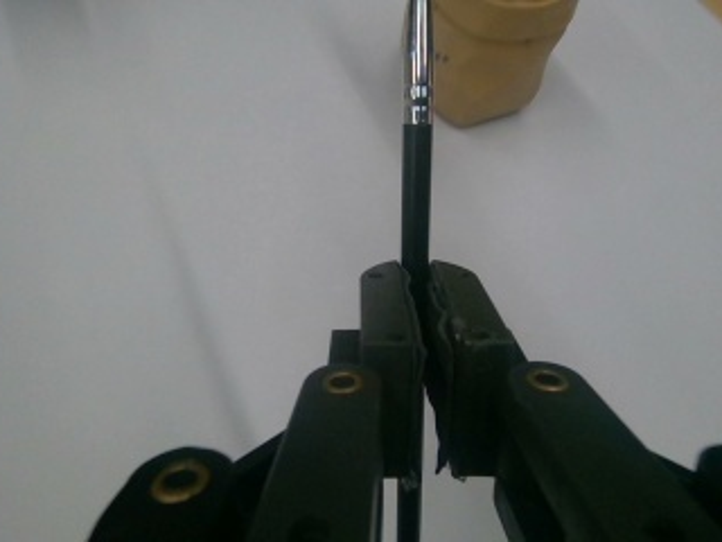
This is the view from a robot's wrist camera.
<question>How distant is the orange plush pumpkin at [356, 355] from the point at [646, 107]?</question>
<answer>This photo doesn't show any orange plush pumpkin.</answer>
<question>Tell me how far into the scene the point at [95, 421] sits, measured from the camera.</question>
<answer>19.5 centimetres</answer>
<question>Distance of the point at [109, 450] from the lens?</question>
<answer>19.1 centimetres</answer>
<question>What's the camera's distance to the tan pouch-shaped pot?</question>
<answer>23.5 centimetres</answer>
